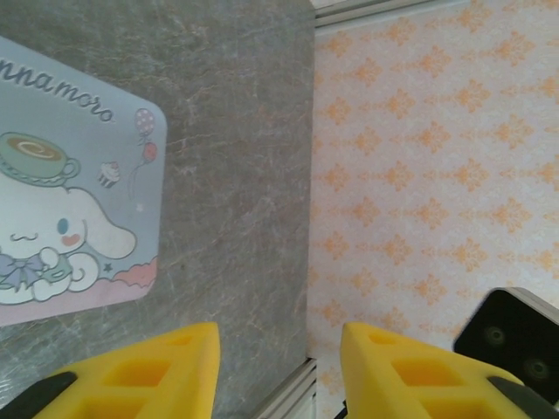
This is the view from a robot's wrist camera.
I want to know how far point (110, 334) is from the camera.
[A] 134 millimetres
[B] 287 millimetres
B
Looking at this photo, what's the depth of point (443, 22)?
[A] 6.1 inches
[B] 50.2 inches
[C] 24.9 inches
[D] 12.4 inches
C
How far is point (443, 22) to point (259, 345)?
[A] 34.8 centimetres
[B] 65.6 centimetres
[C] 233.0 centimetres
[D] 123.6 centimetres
B
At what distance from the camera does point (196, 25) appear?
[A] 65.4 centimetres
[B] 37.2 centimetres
B
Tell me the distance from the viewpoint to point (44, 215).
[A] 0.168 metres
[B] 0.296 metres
A
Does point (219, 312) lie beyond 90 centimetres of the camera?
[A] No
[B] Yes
A
